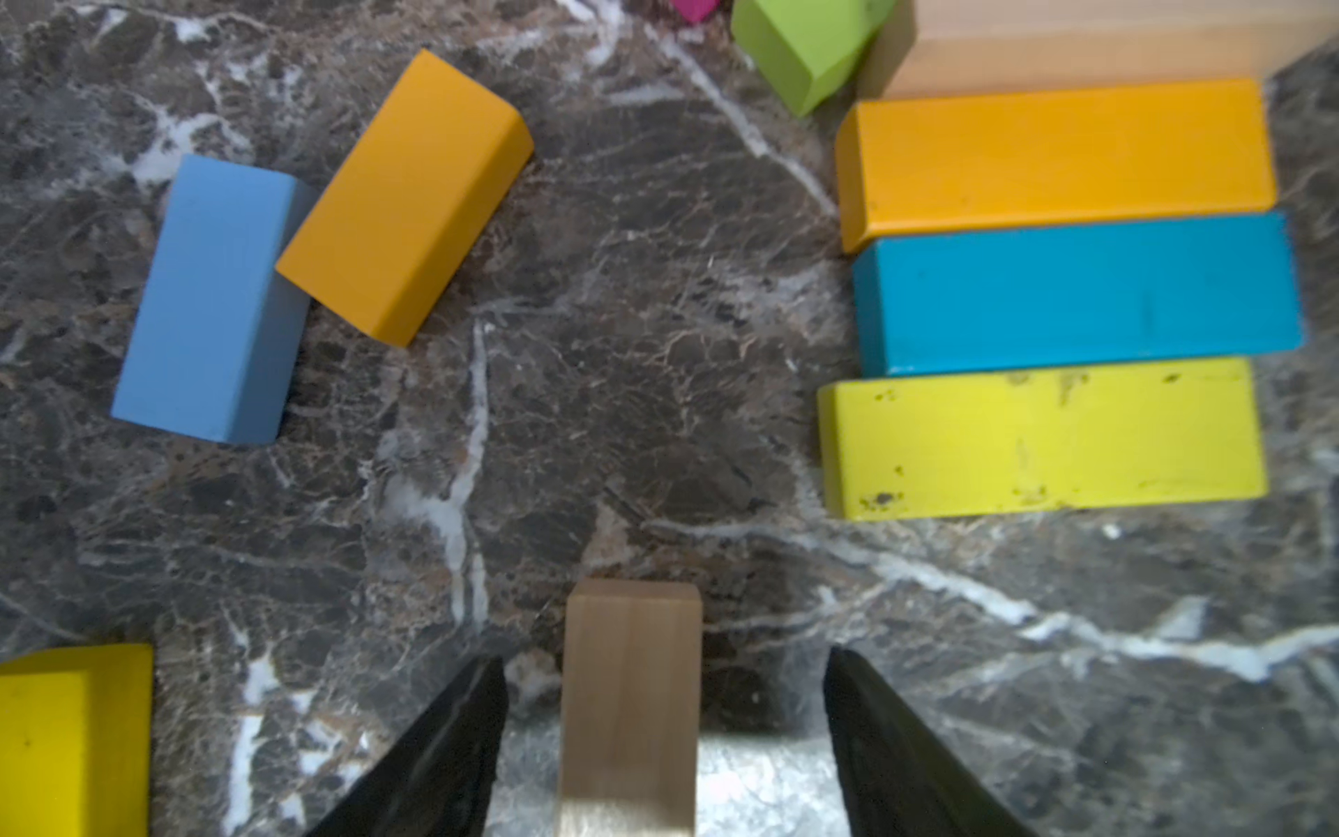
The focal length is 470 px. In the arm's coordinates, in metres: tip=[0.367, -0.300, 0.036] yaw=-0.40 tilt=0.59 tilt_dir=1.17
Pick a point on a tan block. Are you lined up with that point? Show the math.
Tan block: at (630, 711)
Where the gripper would land: (658, 666)
Offset right in the image ≈ -0.006 m
Offset up in the image ≈ -0.009 m
Image right, in the arm's axes = (cos(yaw), sin(yaw)) = (cos(-0.40), sin(-0.40)) = (0.921, -0.389)
Image up, in the arm's axes = (-sin(yaw), cos(yaw)) = (0.389, 0.921)
Move = offset right × image right + offset up × image up = -0.006 × (0.921, -0.389) + (-0.009) × (0.389, 0.921) = (-0.009, -0.006) m
New position = tip + move = (0.367, -0.300) + (-0.009, -0.006) = (0.358, -0.306) m
Length of the move = √((-0.009)² + (-0.006)²) = 0.011 m
Lined up (within 0.02 m)? 0.011 < 0.02, so yes
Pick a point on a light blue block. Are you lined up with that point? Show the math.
Light blue block: at (210, 305)
Where the gripper would land: (658, 666)
Offset right in the image ≈ -0.102 m
Offset up in the image ≈ 0.073 m
Image right, in the arm's axes = (cos(yaw), sin(yaw)) = (cos(-0.40), sin(-0.40)) = (0.921, -0.389)
Image up, in the arm's axes = (-sin(yaw), cos(yaw)) = (0.389, 0.921)
Move = offset right × image right + offset up × image up = -0.102 × (0.921, -0.389) + 0.073 × (0.389, 0.921) = (-0.066, 0.107) m
New position = tip + move = (0.367, -0.300) + (-0.066, 0.107) = (0.301, -0.193) m
Length of the move = √((-0.066)² + 0.107²) = 0.126 m
Lined up (within 0.02 m)? 0.126 ≥ 0.02, so no
